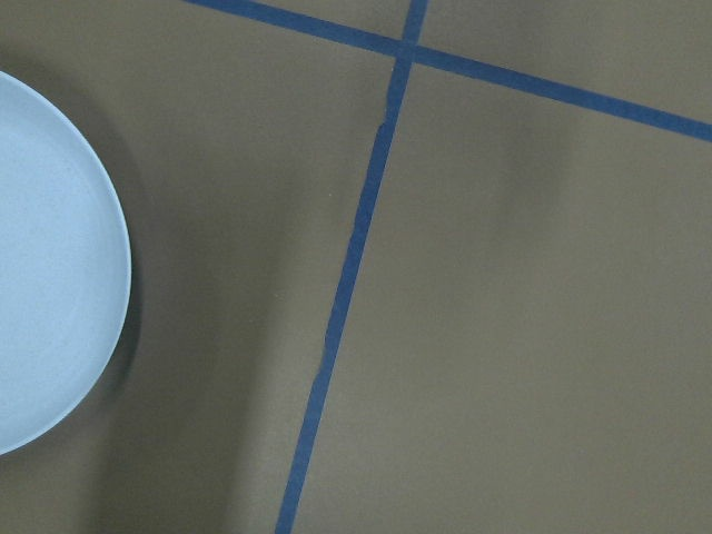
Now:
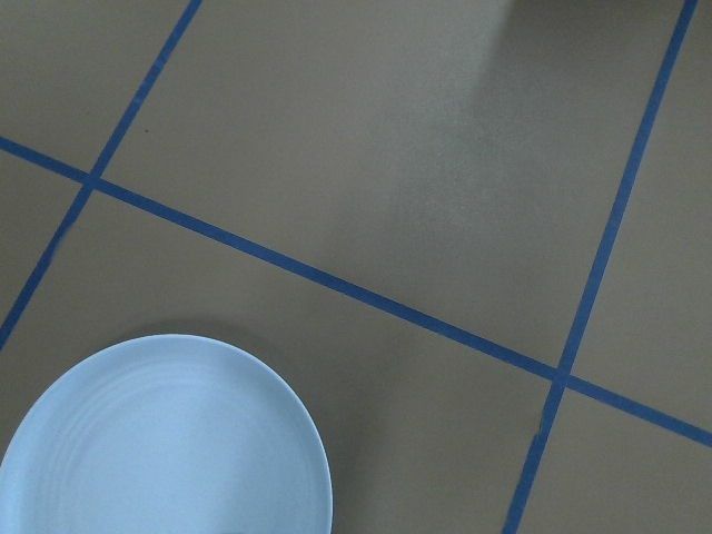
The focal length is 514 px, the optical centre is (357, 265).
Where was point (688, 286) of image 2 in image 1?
out of view
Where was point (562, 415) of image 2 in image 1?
[410, 97]
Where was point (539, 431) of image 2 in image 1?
[383, 119]
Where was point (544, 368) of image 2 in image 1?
[387, 43]
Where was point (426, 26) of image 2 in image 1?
out of view
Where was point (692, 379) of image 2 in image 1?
[568, 31]
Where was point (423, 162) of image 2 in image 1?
out of view
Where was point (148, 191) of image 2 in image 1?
out of view
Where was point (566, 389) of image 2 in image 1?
[413, 65]
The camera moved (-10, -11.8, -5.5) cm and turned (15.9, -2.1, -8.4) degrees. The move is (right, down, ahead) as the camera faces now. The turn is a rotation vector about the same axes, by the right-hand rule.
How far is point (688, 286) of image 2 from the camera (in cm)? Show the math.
Same point in image 1: out of view, so can't triangulate
Estimated depth: about 40.2 cm
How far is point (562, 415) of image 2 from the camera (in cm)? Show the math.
Same point in image 1: (410, 97)
Lens distortion: small
Without the rotation = (410, 97) rotated by (-15.9, 2.1, 8.4) degrees = (439, 255)
Shift in y = 255 - 415 = -160 px
Pixels from centre = 255 - 265 = -10 px
Depth = (focal length * move down - pixels from centre * move ahead) / shift = (514 * (-11.8) - (-10) * (-5.5)) / (-160) = (-6065.2 - 55) / (-160) = -6120.2 / (-160) = 38.3 cm
